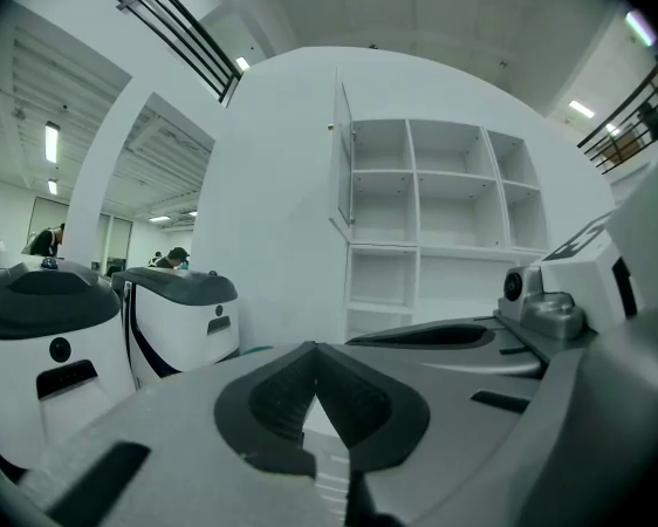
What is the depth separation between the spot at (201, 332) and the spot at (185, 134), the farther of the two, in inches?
about 20.2 inches
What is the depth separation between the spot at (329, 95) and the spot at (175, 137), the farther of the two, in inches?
about 10.1 inches
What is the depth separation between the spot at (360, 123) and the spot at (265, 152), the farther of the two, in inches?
about 15.2 inches
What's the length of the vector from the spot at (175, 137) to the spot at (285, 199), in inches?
about 71.8 inches
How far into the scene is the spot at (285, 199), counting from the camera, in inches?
about 42.1 inches
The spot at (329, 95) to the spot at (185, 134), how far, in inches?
about 55.0 inches
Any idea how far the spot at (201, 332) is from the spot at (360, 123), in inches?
about 49.1 inches
